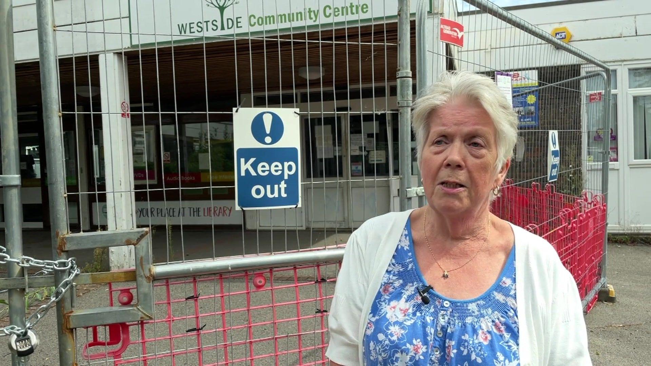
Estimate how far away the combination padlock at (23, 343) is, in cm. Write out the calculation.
Opposite edges: (8, 343), (38, 343)
Physical size: about 12.8 cm
Size in pixels = 38 - 8 = 30 px
Focal length: about 500 px
Distance = focal length * physical size / size in pixels = 500 * 12.8 / 30 = 213.3 cm
